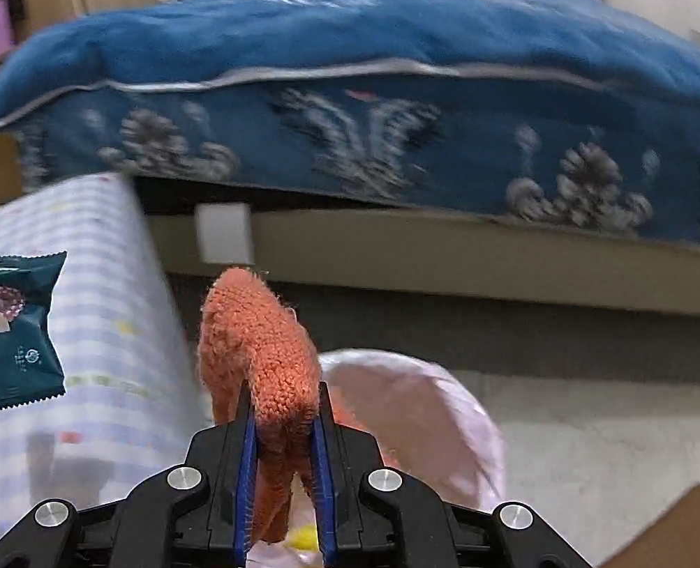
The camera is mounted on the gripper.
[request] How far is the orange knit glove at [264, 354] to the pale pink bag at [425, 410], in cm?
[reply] about 36.6 cm
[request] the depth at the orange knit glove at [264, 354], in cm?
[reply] about 11.6 cm
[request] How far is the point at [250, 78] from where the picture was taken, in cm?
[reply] about 45.5 cm
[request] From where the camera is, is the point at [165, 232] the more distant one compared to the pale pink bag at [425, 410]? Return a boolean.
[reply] true
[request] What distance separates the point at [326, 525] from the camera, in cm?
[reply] about 6.9 cm
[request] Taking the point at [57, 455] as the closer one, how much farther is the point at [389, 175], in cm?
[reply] about 34.0 cm
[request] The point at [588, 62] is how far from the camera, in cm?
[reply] about 39.4 cm
